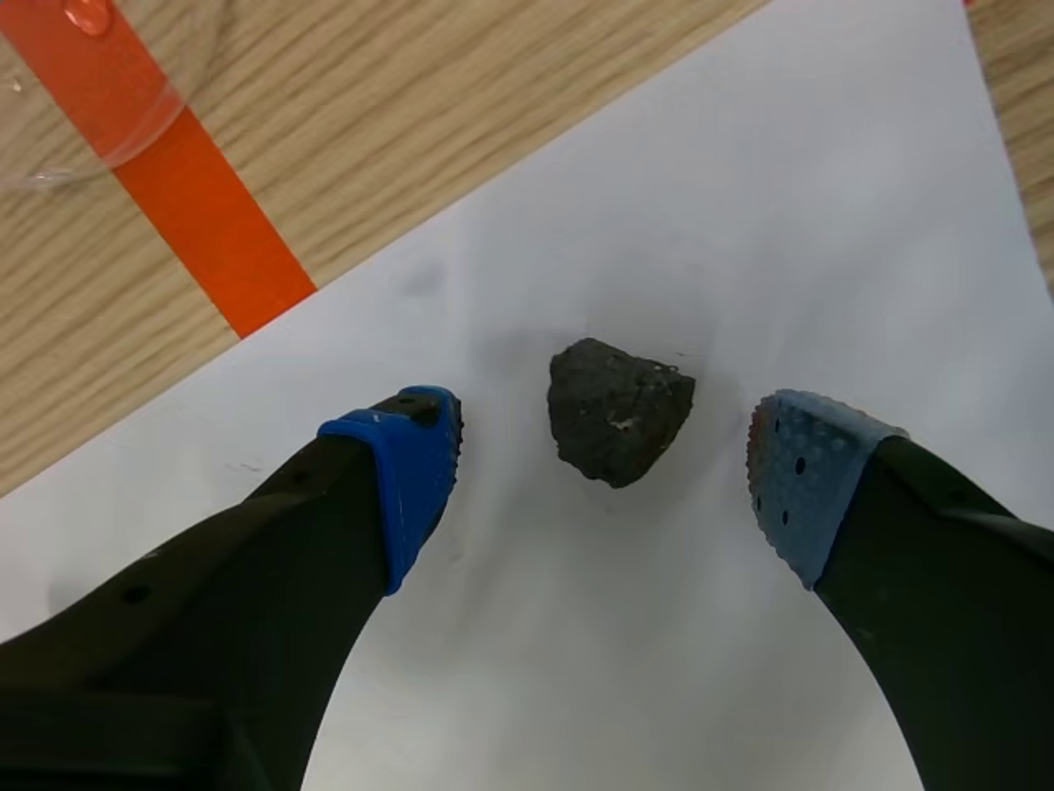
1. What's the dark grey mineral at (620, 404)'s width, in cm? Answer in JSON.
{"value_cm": 2.4}
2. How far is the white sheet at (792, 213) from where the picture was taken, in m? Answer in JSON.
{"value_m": 0.108}
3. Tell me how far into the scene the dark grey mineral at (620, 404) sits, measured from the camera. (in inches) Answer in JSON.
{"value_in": 4.2}
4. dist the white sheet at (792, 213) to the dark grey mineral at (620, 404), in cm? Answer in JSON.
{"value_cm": 4.3}
